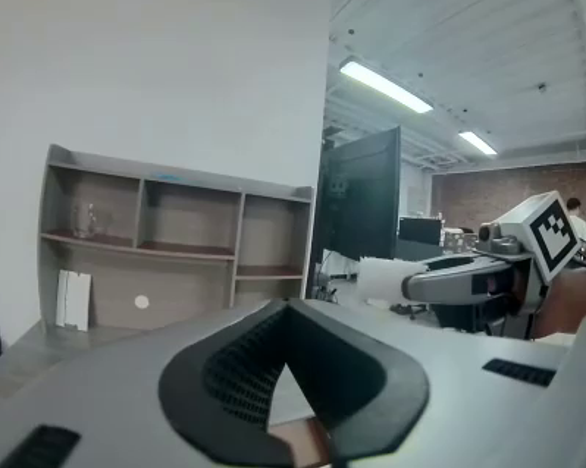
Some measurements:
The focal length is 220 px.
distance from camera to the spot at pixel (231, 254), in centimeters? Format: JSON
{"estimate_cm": 72.6}
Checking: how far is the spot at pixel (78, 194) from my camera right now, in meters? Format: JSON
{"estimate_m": 0.560}
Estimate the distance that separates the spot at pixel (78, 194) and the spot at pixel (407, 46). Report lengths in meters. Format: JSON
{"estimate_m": 2.646}
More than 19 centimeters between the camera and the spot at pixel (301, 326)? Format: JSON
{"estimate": false}
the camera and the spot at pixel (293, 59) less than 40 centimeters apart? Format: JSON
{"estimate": false}
